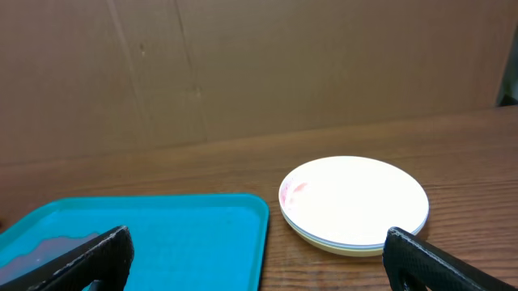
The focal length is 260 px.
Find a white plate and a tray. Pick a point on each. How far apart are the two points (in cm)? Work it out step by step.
White plate: pixel (350, 196), depth ≈ 37.9 cm
Tray: pixel (198, 233), depth ≈ 36.0 cm
Offset across the image ≈ 22.0 cm
Depth offset = 37.9 - 36.0 = 1.9 cm
Straight-line distance = √(offset across the image² + depth offset²) = √(22.0² + 1.9²) = 22.1 cm
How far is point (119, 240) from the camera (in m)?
0.09
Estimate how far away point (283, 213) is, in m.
0.34
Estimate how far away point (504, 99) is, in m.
0.56
